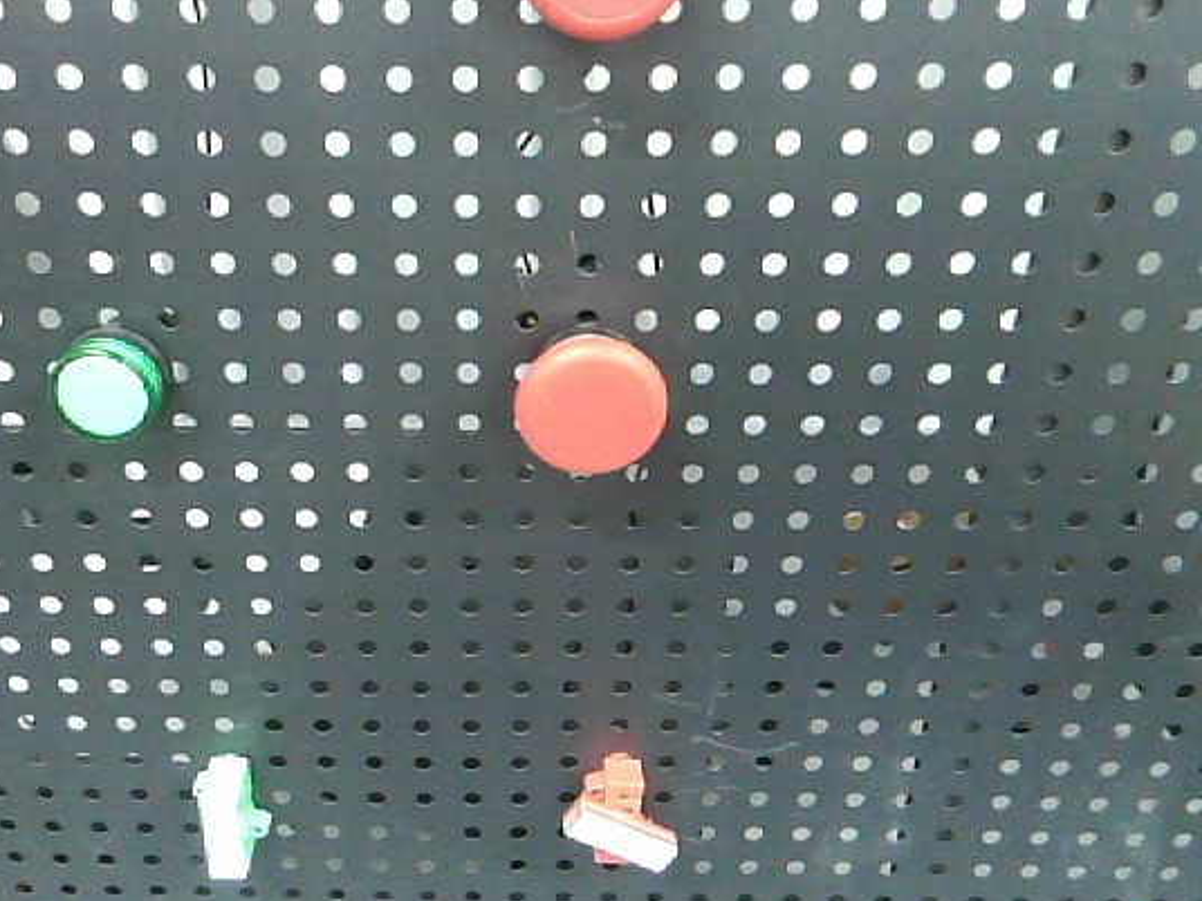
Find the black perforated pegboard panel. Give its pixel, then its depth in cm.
(891, 608), 33.5 cm
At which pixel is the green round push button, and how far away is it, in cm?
(102, 386), 28.7 cm
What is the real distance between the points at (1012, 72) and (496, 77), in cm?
12.3
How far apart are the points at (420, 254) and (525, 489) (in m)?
0.076
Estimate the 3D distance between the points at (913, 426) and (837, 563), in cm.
4.8
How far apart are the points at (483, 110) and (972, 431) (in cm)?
16.2
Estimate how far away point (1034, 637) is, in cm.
33.8
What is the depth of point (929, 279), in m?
0.287
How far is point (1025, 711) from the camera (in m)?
0.351
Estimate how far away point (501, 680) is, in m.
0.346
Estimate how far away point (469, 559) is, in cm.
32.6
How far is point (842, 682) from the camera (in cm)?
34.8
